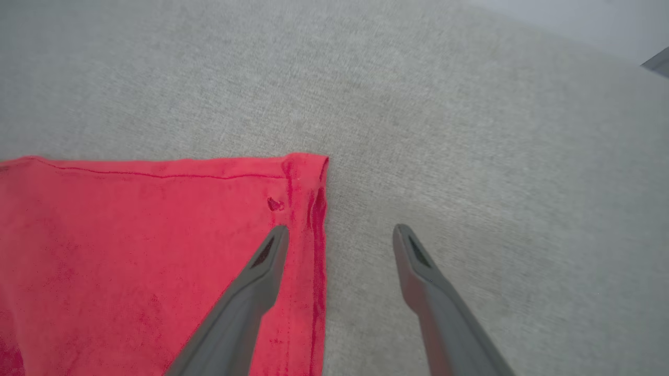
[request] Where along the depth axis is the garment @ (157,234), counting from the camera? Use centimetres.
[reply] 15
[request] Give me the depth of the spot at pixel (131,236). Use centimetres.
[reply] 15
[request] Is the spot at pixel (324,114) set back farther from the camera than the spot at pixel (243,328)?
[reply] yes
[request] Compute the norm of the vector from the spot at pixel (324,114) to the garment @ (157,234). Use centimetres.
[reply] 13
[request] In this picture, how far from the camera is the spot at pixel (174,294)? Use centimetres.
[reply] 14
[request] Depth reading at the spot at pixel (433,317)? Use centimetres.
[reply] 7
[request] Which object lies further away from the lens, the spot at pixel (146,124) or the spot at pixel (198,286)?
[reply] spot at pixel (146,124)
